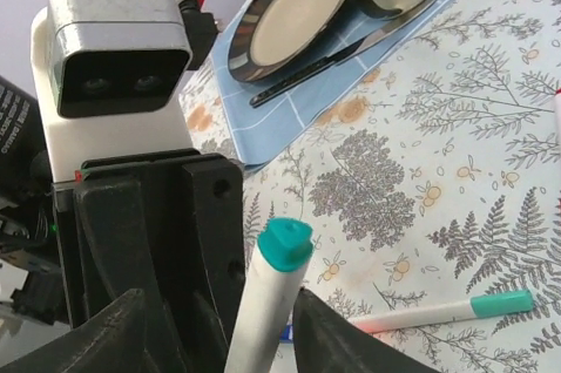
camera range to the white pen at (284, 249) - 9.9 cm.
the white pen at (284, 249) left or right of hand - Right.
